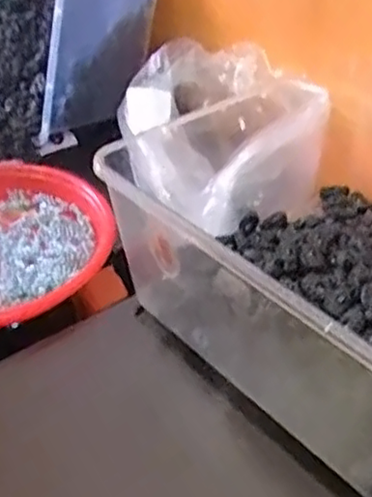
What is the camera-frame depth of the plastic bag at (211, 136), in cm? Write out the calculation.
Opposite edges: (116, 115), (329, 115)
Physical size across the line of sight: about 21.6 cm
Apparent size = 329 - 116 = 213 px
Focal length: about 660 px
Depth = focal length * physical size / apparent size = 660 * 21.6 / 213 = 66.9 cm
